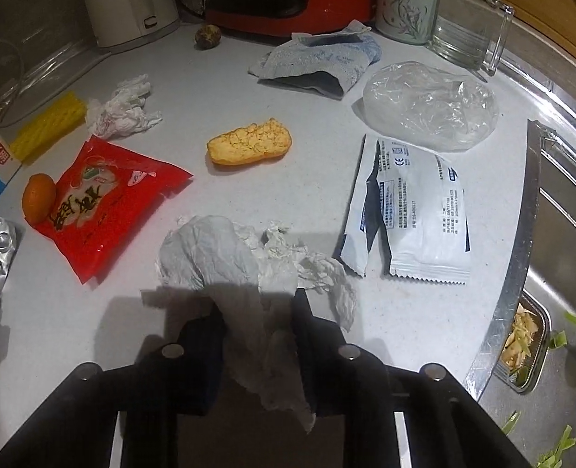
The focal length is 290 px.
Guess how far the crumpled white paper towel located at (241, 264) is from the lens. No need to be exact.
108 millimetres
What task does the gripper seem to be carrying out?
It seems to be picking up a crumpled piece of white tissue, perhaps to clear litter off the counter.
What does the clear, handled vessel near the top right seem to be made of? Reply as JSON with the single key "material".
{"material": "glass"}
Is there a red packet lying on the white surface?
Yes, a shiny red packet is lying on the left side of the white surface.
